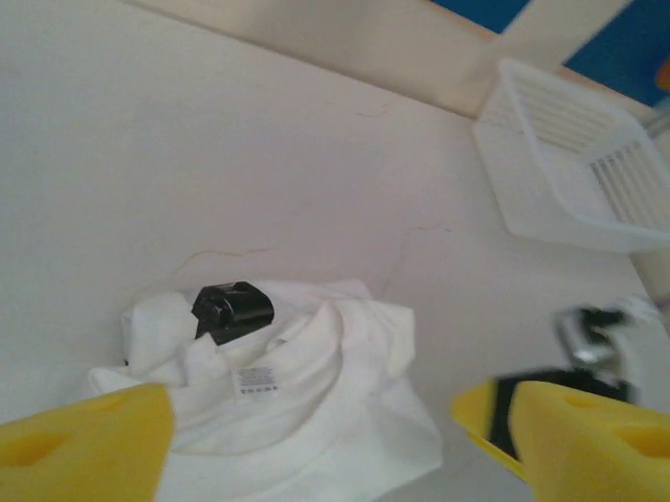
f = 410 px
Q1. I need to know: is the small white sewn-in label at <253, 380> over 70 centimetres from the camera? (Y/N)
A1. N

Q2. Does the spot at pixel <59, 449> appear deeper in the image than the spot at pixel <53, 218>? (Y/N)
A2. N

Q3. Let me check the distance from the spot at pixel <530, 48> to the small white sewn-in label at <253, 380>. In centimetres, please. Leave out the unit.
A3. 56.3

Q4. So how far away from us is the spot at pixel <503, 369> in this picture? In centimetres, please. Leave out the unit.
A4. 43.6

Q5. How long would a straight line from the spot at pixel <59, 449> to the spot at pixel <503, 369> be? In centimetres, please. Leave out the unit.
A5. 44.3

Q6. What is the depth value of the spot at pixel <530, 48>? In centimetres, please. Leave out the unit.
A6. 55.7

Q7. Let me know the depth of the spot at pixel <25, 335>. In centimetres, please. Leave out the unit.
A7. 26.1

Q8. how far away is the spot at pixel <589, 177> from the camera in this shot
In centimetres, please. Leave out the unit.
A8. 73.9

